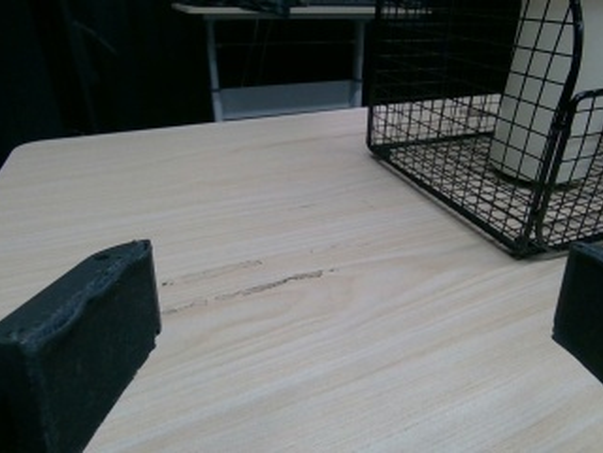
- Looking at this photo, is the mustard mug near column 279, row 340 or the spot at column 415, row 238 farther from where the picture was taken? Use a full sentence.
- The camera can't see the mustard mug from here.
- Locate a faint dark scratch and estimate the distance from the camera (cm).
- column 276, row 284, 24 centimetres
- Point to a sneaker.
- I can't answer that: there isn't a sneaker in the photo.
